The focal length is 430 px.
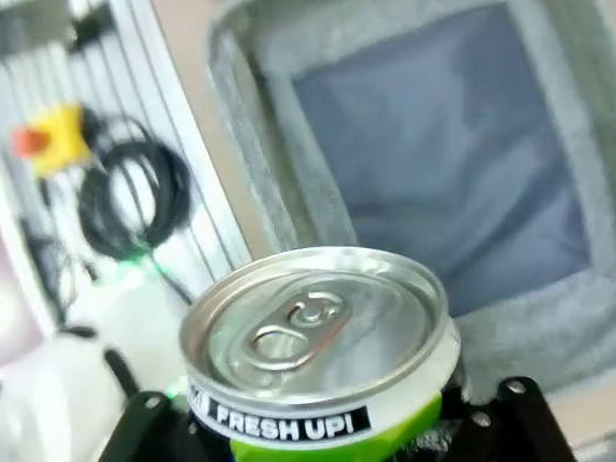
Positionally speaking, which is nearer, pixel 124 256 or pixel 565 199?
pixel 565 199

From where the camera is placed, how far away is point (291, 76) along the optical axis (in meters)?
0.283

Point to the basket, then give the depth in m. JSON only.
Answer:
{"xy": [615, 196], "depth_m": 0.244}

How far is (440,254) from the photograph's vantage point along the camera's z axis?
293mm

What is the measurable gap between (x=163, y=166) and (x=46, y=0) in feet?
0.877

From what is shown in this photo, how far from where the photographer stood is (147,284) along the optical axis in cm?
46.8

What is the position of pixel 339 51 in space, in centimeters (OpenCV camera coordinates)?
(2.1, -12.3, 27.6)

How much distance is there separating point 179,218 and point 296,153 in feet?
0.785

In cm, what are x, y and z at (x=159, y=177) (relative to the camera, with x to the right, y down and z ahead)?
(-16.9, -6.1, 46.8)

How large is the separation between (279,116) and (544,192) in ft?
0.629

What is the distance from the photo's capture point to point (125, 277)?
469mm

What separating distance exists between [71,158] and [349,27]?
1.217 feet

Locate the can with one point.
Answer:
(319,327)

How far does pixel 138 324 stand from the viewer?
0.419m

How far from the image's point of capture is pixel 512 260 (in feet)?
0.923

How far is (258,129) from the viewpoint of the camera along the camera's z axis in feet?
0.799

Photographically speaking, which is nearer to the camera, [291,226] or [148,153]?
[291,226]

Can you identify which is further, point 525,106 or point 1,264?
point 1,264

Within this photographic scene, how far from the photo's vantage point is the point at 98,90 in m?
0.493
